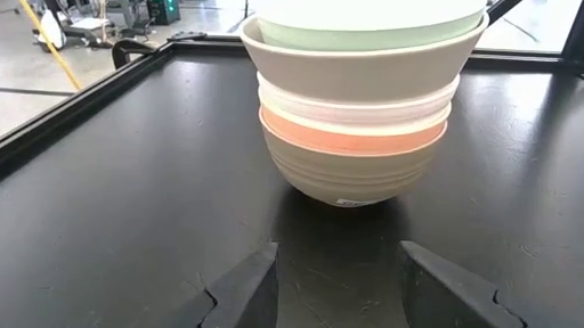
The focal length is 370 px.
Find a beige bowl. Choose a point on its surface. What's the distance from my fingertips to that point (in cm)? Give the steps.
Where the fingertips would meet: pixel (340, 261), depth ≈ 11.0 cm
Beige bowl: pixel (383, 75), depth ≈ 20.3 cm
Forward = object depth − fingertip depth = 20.3 − 11.0 = 9.3 cm
Right of the fingertips ≈ 3.3 cm
Down from the fingertips ≈ -8.6 cm
Straight-line distance = √(forward² + right² + down²) = √(9.3² + 3.3² + (-8.6)²) = 13.1 cm
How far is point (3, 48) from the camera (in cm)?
427.3
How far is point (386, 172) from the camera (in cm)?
25.3
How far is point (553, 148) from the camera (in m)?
0.42
